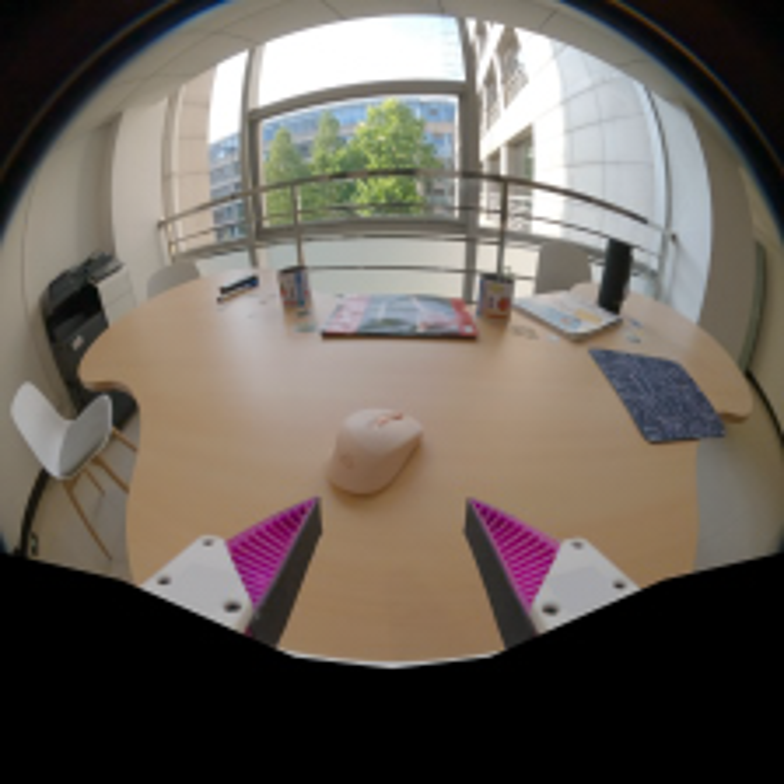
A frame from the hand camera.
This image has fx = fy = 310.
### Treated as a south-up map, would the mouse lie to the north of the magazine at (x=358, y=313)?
yes

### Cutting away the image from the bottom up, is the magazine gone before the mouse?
no

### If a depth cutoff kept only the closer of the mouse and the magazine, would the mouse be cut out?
no

